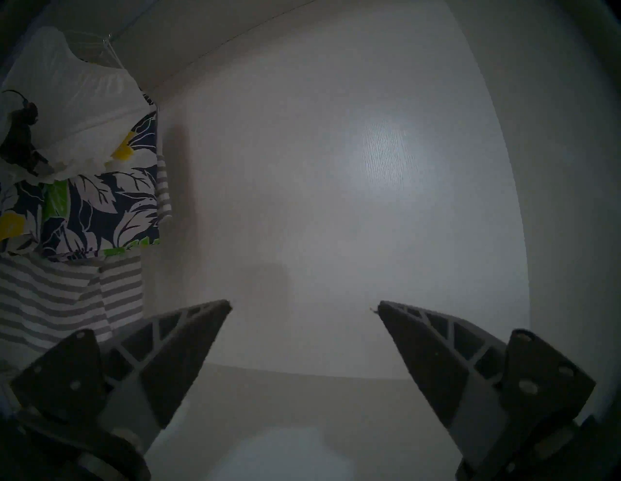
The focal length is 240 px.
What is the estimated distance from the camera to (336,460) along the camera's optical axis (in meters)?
0.27

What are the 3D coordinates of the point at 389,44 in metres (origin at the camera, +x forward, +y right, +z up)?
(0.460, 0.182, 0.428)

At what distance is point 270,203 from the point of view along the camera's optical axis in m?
0.56

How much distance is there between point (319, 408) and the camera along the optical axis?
39.4cm

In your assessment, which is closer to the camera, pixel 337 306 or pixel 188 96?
pixel 337 306

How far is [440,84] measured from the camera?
1.395 ft

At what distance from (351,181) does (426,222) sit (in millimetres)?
169

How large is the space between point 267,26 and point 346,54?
0.27m

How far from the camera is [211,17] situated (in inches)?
20.15

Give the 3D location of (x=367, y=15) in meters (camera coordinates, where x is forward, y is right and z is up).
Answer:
(0.475, 0.145, 0.533)

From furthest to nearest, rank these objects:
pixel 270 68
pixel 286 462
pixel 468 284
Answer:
pixel 270 68 → pixel 468 284 → pixel 286 462

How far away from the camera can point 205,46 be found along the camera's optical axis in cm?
61.6

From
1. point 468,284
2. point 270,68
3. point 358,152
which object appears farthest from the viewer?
point 270,68

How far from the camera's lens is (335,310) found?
501 millimetres

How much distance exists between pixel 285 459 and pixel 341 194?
46.7 cm

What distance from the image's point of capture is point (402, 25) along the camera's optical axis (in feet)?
1.47

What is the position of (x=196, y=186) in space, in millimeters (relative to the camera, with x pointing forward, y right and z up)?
(647, -313, 144)

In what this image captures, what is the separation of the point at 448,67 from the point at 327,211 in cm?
39.5

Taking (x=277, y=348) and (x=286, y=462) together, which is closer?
(x=286, y=462)

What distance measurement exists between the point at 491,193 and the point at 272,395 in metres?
0.58

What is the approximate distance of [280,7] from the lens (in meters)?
0.53

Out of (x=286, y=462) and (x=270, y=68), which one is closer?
(x=286, y=462)

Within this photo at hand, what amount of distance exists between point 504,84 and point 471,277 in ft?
1.14
